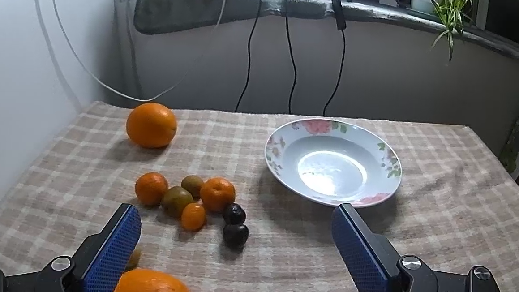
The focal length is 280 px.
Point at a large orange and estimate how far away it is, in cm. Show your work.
Position in the image: (150, 122)
Opposite edges: (151, 103), (151, 148)
Size in pixels = 148 - 103 = 45 px
True size ≈ 6.3 cm
Depth = focal length * true size / size in pixels = 280 * 6.3 / 45 = 39.2 cm
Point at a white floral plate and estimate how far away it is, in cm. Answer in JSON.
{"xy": [332, 162], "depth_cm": 35.5}
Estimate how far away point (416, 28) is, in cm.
49.0
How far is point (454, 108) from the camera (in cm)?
56.2
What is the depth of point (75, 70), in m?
0.45
